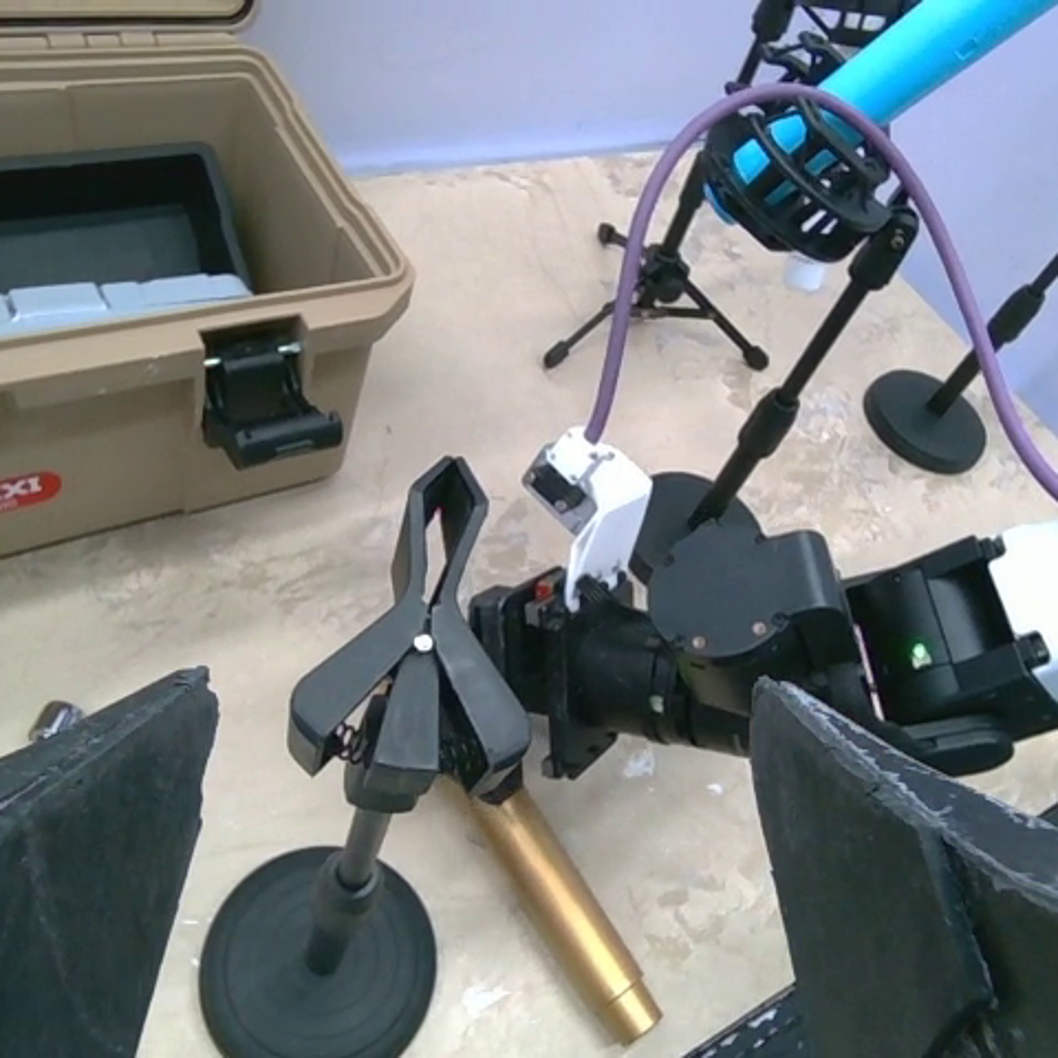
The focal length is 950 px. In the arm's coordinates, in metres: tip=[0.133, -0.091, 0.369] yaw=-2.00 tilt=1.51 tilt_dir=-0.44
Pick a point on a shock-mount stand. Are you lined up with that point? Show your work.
Shock-mount stand: pixel (270, 975)
Where the gripper would land, going straight down: below the picture
Gap right in the picture ≈ -0.028 m
Gap up in the picture ≈ 0.035 m
Picture right, in the arm's axes = (cos(yaw), sin(yaw)) = (cos(-2.00), sin(-2.00)) = (-0.416, -0.909)
Picture up, in the arm's axes = (-sin(yaw), cos(yaw)) = (0.909, -0.416)
Move = gap right * picture right + gap up * picture up = -0.028 * (-0.416, -0.909) + 0.035 * (0.909, -0.416) = (0.043, 0.011) m
New position = tip + move = (0.133, -0.091) + (0.043, 0.011) = (0.176, -0.080) m
Length of the move = sqrt(0.043^2 + 0.011^2) = 0.044 m
Lined up (within 0.02 m)? 0.044 >= 0.02, so no
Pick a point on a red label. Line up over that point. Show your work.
Red label: pixel (9, 494)
Where the gripper would land, going straight down: below the picture
Gap right in the picture ≈ -0.194 m
Gap up in the picture ≈ 0.240 m
Picture right, in the arm's axes = (cos(yaw), sin(yaw)) = (cos(-2.00), sin(-2.00)) = (-0.416, -0.909)
Picture up, in the arm's axes = (-sin(yaw), cos(yaw)) = (0.909, -0.416)
Move = gap right * picture right + gap up * picture up = -0.194 * (-0.416, -0.909) + 0.240 * (0.909, -0.416) = (0.299, 0.077) m
New position = tip + move = (0.133, -0.091) + (0.299, 0.077) = (0.432, -0.014) m
Length of the move = sqrt(0.299^2 + 0.077^2) = 0.309 m
Already lined up (within 0.02 m)? 0.309 >= 0.02, so no
